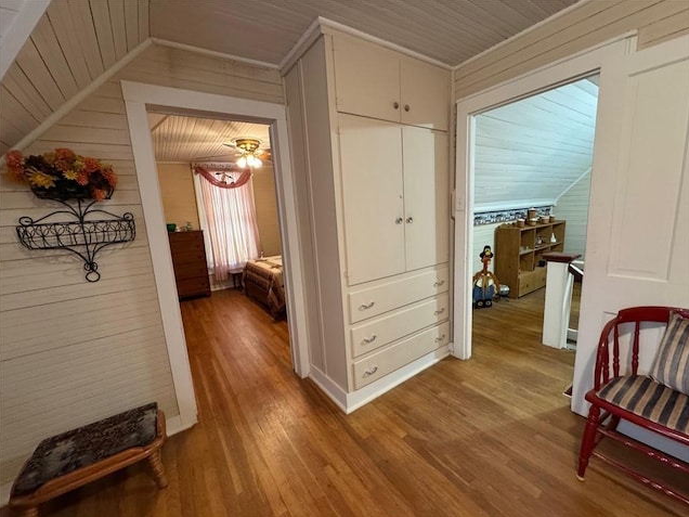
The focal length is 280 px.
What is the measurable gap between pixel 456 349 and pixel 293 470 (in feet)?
5.41

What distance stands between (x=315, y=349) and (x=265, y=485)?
937 mm

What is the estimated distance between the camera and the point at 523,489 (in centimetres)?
133

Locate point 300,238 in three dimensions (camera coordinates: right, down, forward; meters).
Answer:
(-0.34, -0.15, 2.14)

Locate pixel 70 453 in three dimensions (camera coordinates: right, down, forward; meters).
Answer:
(-1.31, 0.94, 1.33)

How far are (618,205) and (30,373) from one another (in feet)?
10.3

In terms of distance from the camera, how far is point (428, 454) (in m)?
1.55

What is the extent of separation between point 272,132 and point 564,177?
15.0 ft

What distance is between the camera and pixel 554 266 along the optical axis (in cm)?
243

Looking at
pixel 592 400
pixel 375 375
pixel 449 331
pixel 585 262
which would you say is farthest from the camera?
pixel 449 331

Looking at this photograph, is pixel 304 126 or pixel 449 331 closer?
pixel 304 126

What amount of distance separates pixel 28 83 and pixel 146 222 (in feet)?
2.37

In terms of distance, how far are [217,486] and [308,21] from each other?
97.8 inches

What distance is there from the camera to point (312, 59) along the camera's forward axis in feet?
5.32

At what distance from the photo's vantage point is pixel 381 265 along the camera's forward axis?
192 cm

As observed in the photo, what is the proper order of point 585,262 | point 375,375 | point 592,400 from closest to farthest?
point 592,400, point 585,262, point 375,375

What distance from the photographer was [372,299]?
1.90 meters

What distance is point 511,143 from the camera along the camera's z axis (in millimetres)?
2881

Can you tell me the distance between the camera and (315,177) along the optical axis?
1.80 m

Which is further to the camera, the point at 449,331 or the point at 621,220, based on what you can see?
the point at 449,331

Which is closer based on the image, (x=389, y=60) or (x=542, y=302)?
(x=389, y=60)

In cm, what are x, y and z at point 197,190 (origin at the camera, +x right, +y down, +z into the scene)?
(-262, -122, 496)

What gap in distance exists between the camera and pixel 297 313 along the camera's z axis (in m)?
2.26
